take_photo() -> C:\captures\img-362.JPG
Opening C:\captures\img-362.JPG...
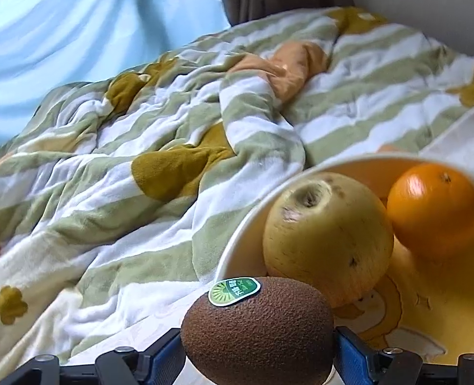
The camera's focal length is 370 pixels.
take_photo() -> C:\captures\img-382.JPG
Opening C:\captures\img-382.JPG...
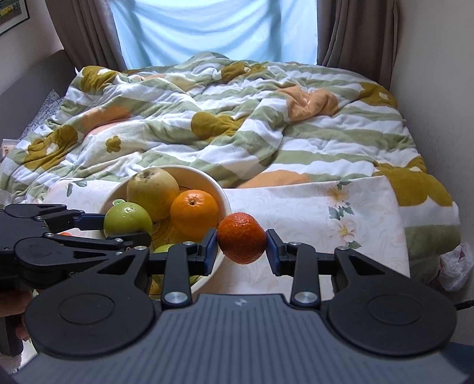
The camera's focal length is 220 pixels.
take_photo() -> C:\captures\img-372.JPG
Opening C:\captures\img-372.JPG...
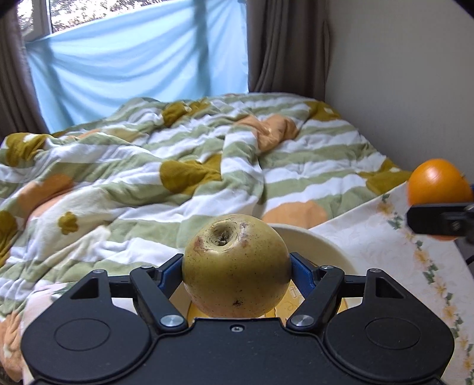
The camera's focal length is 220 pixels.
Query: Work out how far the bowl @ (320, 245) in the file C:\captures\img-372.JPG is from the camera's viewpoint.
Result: Approximately 0.217 meters
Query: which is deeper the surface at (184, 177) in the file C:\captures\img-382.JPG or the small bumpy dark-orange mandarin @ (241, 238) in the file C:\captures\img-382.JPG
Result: The surface at (184, 177) in the file C:\captures\img-382.JPG
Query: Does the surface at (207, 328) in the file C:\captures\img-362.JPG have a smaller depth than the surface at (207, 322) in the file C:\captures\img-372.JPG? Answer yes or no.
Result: No
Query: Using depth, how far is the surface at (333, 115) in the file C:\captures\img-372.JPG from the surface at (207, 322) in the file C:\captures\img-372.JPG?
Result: Approximately 1.031 meters
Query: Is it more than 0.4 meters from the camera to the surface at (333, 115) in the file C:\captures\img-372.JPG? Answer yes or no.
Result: Yes
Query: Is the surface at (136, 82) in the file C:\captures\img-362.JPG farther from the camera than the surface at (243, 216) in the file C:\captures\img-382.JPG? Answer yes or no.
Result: Yes
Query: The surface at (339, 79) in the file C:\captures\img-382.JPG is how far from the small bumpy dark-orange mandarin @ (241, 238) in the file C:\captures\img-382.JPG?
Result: Approximately 1.015 meters
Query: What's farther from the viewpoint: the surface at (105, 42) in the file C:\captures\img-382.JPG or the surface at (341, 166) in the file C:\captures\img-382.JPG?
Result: The surface at (105, 42) in the file C:\captures\img-382.JPG
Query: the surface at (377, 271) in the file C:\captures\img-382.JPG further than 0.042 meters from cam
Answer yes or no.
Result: Yes
